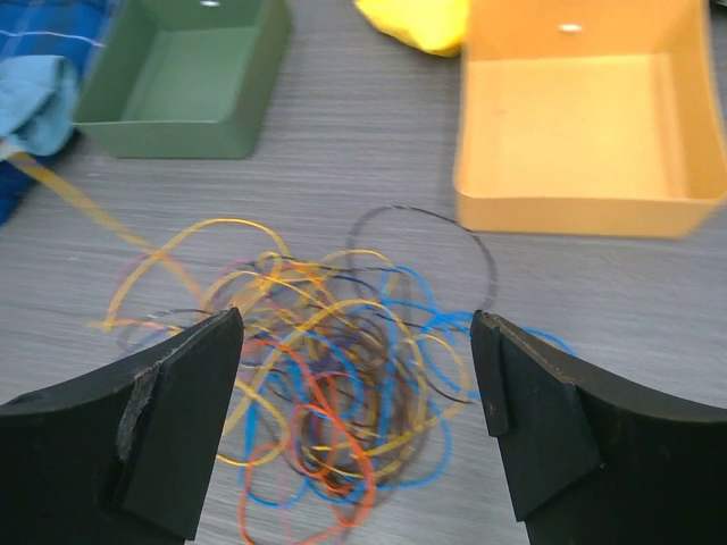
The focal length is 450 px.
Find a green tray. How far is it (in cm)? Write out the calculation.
Position in the image: (180, 84)
Edge pixels: (89, 79), (274, 79)
Apparent size = 274 - 89 = 185 px
Real size: about 19.4 cm
Distance = focal length * real size / apparent size = 450 * 19.4 / 185 = 47.2 cm
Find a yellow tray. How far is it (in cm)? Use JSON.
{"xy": [592, 127], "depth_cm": 39.1}
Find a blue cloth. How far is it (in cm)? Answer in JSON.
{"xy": [69, 28], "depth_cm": 50.1}
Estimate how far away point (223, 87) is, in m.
0.50
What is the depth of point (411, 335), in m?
0.35
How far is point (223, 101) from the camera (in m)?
0.49
